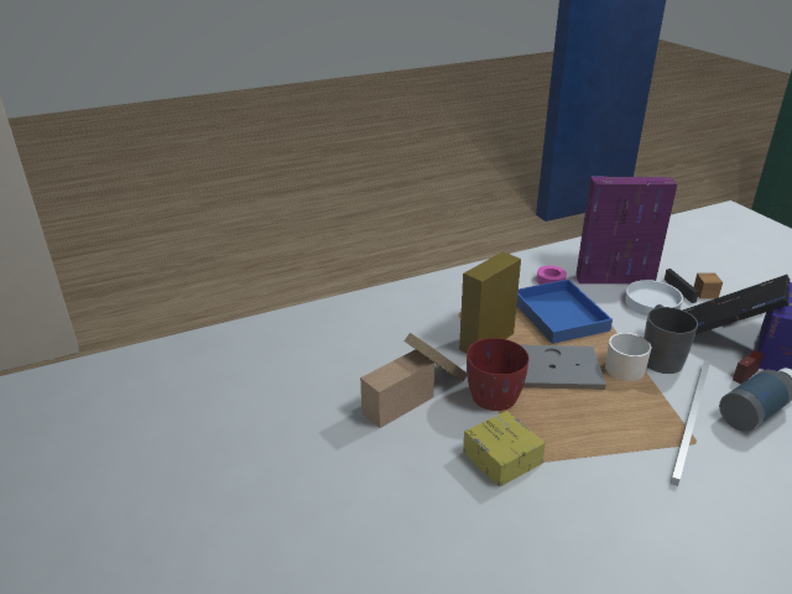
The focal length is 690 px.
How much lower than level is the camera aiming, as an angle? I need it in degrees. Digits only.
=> 32
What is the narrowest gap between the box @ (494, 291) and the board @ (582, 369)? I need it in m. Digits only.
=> 0.029
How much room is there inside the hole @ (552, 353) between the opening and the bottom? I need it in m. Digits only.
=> 0.004
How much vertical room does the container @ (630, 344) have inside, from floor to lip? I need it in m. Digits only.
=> 0.046
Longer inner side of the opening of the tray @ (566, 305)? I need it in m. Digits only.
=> 0.136
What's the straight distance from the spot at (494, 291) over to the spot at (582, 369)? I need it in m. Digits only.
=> 0.182
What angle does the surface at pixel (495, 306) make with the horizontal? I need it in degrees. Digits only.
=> 90
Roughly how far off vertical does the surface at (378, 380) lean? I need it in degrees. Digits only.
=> 89
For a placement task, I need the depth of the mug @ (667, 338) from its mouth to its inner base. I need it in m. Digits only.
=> 0.078
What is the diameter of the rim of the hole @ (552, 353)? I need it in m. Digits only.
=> 0.026
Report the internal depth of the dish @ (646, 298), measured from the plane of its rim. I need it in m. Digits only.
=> 0.016
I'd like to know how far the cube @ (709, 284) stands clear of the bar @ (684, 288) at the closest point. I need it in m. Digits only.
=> 0.014
